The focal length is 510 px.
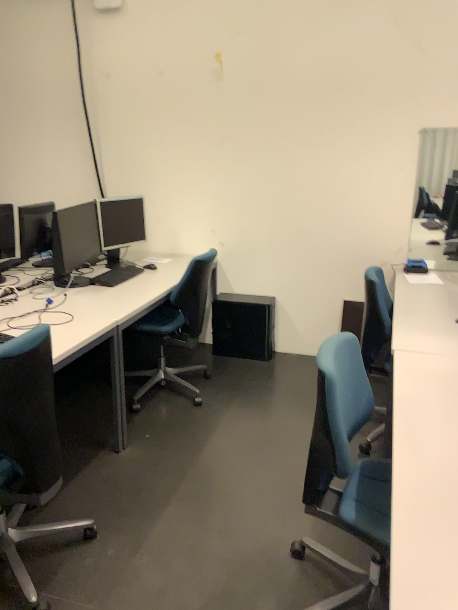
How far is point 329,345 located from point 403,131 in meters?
2.27

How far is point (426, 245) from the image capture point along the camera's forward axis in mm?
3486

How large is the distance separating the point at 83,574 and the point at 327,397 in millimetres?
1137

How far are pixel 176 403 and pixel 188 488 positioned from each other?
0.88 metres

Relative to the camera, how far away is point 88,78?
3883mm

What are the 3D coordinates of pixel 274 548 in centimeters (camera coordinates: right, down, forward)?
(18, 99, 201)

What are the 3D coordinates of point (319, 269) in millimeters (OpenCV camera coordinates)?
(681, -216, 3770)

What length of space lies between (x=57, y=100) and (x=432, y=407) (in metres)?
3.68

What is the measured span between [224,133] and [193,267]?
48.1 inches

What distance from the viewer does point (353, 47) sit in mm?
3309

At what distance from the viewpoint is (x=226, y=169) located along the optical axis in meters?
3.77

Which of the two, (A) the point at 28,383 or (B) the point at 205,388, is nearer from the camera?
(A) the point at 28,383

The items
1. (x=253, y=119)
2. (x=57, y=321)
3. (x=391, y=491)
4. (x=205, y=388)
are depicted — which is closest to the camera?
(x=391, y=491)

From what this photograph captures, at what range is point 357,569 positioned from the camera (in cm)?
180

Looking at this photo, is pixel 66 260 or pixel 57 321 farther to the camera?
pixel 66 260

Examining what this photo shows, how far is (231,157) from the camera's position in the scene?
3736mm

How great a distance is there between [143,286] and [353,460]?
5.83ft

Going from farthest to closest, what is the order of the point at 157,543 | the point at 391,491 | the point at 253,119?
the point at 253,119 → the point at 157,543 → the point at 391,491

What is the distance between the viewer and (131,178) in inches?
158

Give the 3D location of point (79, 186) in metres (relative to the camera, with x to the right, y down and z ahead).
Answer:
(-1.23, -0.93, 4.18)

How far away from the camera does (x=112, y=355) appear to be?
8.35 feet

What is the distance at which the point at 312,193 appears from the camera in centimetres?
363
